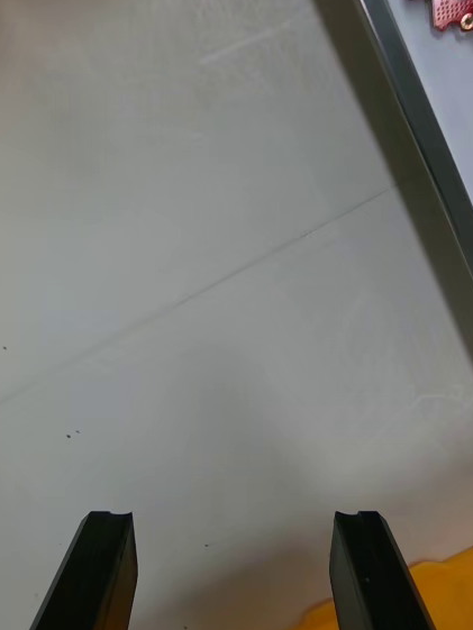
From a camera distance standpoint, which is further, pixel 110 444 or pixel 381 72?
pixel 110 444

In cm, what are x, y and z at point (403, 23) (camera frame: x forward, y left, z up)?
(20.2, -7.8, 13.6)

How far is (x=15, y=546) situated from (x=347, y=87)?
0.322 metres

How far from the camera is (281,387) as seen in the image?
0.810 feet

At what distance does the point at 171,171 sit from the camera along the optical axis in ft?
0.705

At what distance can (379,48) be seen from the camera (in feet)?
0.646

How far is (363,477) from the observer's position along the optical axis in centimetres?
26.4

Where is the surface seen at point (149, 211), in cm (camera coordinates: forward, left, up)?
(22.0, 4.3, 5.1)

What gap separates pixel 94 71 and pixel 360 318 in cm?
17.8

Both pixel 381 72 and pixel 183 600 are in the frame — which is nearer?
pixel 381 72

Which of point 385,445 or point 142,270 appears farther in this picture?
point 385,445

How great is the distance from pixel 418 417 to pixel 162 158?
0.651ft

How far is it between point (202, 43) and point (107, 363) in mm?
165

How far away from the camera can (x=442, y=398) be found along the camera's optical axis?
0.252m

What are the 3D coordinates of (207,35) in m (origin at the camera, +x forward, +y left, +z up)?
(0.200, 0.013, 0.128)

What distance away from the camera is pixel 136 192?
0.217m

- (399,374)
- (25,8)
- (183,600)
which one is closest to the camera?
(25,8)

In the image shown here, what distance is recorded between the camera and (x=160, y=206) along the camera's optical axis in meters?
0.219

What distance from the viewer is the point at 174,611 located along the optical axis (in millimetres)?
282

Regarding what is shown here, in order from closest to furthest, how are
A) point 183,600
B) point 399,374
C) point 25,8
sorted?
1. point 25,8
2. point 399,374
3. point 183,600

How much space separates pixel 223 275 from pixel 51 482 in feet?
0.520

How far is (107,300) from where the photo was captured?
0.757ft

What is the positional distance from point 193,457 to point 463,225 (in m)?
0.191
